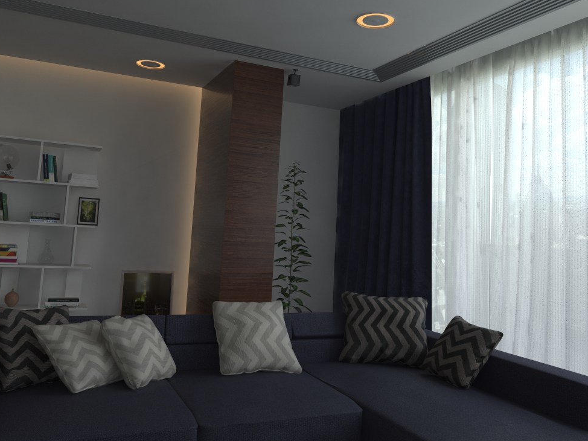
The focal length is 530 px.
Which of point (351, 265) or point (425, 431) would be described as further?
point (351, 265)

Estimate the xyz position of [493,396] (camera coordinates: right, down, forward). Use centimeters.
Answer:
(108, 95, 298)

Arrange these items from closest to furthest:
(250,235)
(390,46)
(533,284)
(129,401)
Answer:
(129,401) < (533,284) < (390,46) < (250,235)

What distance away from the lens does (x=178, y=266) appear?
5364 mm

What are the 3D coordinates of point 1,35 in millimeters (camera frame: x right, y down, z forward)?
(-2295, -1451, 4063)

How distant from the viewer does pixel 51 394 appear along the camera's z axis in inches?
101

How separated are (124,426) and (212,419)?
0.38m

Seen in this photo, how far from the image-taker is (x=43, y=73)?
15.8 feet

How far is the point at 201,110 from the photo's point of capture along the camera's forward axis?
5.29 m

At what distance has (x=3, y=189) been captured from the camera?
4701 mm

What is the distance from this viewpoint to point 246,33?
12.3 ft

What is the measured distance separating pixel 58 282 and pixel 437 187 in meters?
3.50

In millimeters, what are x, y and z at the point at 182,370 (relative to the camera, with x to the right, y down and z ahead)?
(-652, 872, 3205)

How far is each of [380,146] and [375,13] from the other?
6.82 ft

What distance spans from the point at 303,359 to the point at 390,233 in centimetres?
193

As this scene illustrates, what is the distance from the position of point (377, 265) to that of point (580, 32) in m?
2.71

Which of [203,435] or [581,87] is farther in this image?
[581,87]

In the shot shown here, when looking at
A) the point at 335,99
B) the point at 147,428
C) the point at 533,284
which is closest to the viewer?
the point at 147,428

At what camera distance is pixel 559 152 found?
139 inches

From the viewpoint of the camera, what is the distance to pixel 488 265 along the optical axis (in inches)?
158

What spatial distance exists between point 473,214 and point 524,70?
1138mm

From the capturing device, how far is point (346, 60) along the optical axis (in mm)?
4237

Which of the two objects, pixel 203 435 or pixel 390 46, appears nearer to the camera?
pixel 203 435
